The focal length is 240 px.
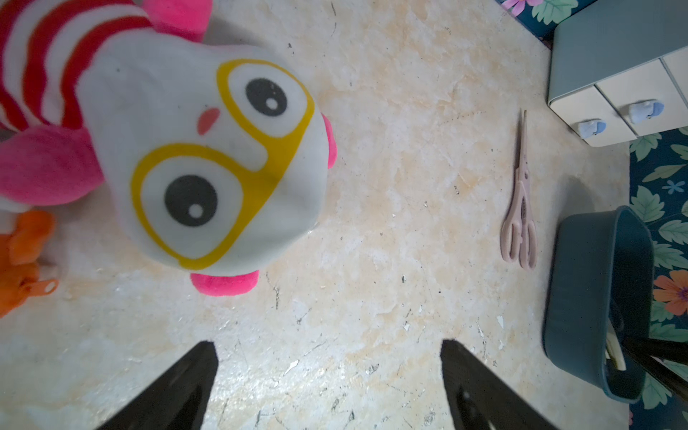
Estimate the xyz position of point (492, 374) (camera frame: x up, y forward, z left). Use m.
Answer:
(-0.046, 0.075, -0.050)

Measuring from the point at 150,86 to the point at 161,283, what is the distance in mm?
118

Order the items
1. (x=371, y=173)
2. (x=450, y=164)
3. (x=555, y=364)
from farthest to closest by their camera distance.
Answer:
1. (x=555, y=364)
2. (x=450, y=164)
3. (x=371, y=173)

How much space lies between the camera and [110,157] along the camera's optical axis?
0.322ft

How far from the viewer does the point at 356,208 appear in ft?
0.74

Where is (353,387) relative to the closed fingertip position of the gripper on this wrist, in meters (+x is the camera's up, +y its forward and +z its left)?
(-0.095, 0.123, -0.019)

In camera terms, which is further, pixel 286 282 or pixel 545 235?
pixel 545 235

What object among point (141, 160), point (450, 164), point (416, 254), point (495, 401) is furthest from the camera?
point (450, 164)

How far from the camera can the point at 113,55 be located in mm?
96

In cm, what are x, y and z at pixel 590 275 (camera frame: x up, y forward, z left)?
(-7.3, 32.2, -34.7)

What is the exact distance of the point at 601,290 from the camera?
30.6cm

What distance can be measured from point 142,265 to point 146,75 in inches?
4.47

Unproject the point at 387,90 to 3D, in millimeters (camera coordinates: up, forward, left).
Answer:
(121, 246, -56)

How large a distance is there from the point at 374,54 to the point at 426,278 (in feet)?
0.74

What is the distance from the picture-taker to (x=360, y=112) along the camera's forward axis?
23.1cm

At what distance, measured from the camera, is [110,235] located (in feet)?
0.49

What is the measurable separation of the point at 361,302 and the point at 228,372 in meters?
0.12

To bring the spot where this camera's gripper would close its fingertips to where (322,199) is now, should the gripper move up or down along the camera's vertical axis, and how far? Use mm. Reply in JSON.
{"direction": "up", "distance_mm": 60}

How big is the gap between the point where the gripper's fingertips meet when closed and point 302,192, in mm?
70

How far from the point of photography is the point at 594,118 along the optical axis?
380 millimetres

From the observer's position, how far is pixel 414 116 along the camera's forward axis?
26.1 cm

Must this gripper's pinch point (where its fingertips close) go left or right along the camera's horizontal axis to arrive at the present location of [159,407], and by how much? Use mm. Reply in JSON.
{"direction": "left", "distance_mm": 46}

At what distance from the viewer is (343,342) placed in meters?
0.21

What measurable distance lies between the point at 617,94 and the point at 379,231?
404 mm

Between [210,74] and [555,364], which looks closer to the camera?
[210,74]

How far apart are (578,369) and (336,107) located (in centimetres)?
43.4
